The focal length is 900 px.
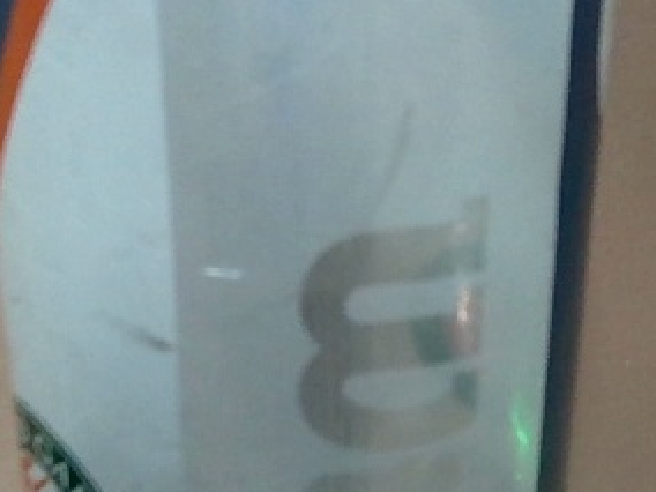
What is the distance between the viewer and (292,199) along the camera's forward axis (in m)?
0.08

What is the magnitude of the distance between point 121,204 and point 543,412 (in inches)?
1.98

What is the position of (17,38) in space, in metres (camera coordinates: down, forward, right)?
(-0.019, 0.082, -0.028)

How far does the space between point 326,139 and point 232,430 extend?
1.21 inches

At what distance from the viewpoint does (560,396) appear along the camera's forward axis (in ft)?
0.33

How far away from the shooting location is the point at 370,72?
0.265ft

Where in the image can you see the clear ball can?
[299,213]

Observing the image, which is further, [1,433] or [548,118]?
[1,433]

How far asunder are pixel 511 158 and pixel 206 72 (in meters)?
0.03

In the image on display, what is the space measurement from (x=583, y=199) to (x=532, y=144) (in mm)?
11

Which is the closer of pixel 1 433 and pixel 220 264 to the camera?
pixel 220 264

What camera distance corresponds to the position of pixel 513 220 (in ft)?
0.29

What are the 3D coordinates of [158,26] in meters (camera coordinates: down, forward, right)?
(-0.019, 0.079, -0.015)

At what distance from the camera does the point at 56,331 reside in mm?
91

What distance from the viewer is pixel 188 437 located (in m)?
0.09

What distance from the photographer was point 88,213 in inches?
3.36

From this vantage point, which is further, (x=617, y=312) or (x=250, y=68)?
(x=617, y=312)

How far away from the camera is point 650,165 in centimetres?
21.7
